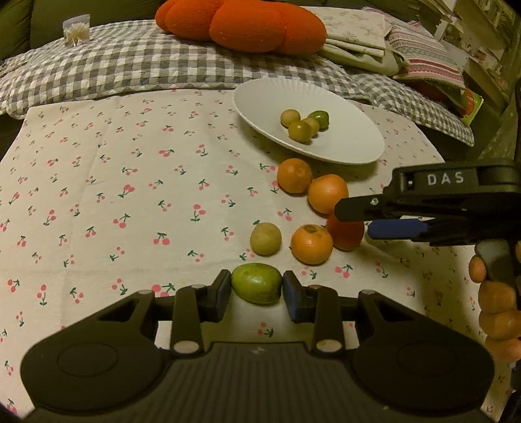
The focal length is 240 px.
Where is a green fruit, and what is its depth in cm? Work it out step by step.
Location: (257, 282)
Endpoints: (255, 303), (257, 263)
Size in the image = sqrt((257 - 255)**2 + (303 - 263)**2) = 40 px
True size ~ 2.6 cm
Depth = focal length * true size / size in the image = 240 * 2.6 / 40 = 15.6 cm
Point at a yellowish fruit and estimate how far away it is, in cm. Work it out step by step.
Location: (265, 238)
Endpoints: (265, 222), (265, 256)
Size in the image = 256 - 222 = 34 px
True size ~ 2.7 cm
Depth = focal length * true size / size in the image = 240 * 2.7 / 34 = 19.1 cm
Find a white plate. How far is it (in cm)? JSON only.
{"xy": [344, 146], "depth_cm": 30.7}
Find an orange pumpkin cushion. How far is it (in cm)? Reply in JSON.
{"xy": [247, 23], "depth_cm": 29.7}
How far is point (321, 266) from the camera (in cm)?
20.3
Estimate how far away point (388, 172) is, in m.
0.316
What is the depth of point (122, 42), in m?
0.310
